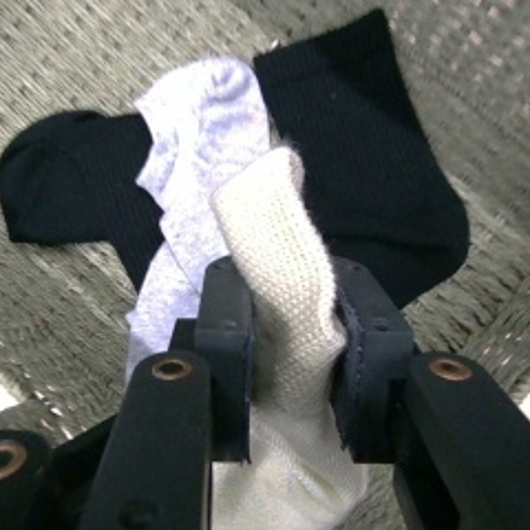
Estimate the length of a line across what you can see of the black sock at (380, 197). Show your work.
Physical size ≈ 14.7 cm
Edge pixels: (315, 38), (420, 293)
Size in pixels = √((420 - 315)² + (293 - 38)²) = 276 px
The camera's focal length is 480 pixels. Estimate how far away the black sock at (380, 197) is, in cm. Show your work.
Distance from the camera = focal length × physical size / size in pixels = 480 × 14.7 / 276 = 25.6 cm
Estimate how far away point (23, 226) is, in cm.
26.3
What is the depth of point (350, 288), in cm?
9.5
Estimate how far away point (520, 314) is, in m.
0.23
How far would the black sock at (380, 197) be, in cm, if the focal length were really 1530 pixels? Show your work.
Distance from the camera = focal length × physical size / size in pixels = 1530 × 14.7 / 276 = 81.5 cm
